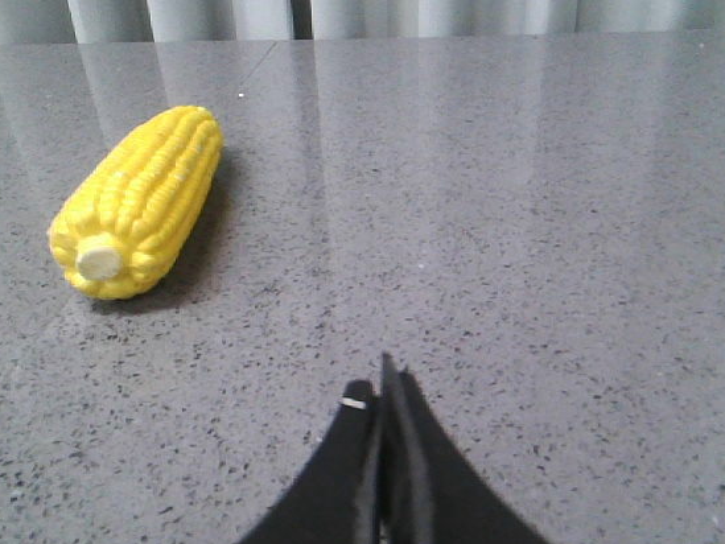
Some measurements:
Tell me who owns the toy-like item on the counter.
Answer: I can't tell who owns it from the photo.
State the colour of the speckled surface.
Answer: The speckled surface is grey.
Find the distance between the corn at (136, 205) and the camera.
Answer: Somewhere near 0.257 m.
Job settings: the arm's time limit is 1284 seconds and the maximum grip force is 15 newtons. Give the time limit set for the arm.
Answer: 1284 seconds
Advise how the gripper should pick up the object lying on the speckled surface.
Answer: Close the jaws gently across its narrower width, near the middle, so that it doesn't roll away.
